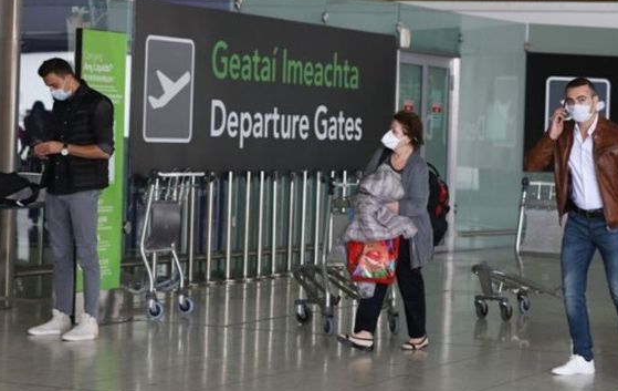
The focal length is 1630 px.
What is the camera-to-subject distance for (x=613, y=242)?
938cm

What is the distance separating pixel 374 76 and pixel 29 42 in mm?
5527

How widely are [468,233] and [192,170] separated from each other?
20.7 ft

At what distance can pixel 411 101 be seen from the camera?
18831 mm

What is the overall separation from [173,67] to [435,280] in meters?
3.61

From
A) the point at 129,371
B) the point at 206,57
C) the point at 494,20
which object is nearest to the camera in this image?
the point at 129,371

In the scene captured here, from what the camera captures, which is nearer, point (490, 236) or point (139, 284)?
point (139, 284)

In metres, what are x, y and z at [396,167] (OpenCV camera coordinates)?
(0.56, -0.18, 10.52)

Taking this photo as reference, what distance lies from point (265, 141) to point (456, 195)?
477cm

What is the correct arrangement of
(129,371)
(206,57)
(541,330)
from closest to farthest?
(129,371)
(541,330)
(206,57)

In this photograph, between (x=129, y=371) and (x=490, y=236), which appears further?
(x=490, y=236)

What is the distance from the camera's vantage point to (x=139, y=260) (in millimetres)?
13891

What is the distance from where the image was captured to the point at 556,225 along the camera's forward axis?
12.6m

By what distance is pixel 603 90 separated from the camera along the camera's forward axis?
20.7m

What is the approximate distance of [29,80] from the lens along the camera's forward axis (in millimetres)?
12836

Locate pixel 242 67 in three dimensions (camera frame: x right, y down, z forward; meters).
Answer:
(-0.62, -1.20, 15.29)

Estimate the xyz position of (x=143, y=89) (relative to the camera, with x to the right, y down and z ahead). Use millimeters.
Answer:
(-1378, -882, 13553)

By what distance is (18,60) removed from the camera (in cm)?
1231

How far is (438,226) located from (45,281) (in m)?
3.67

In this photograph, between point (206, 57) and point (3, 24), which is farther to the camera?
point (206, 57)

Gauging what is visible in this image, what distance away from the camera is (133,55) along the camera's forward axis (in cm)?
1345

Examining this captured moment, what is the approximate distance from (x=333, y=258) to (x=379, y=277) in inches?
41.3

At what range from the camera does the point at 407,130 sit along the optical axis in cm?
1044
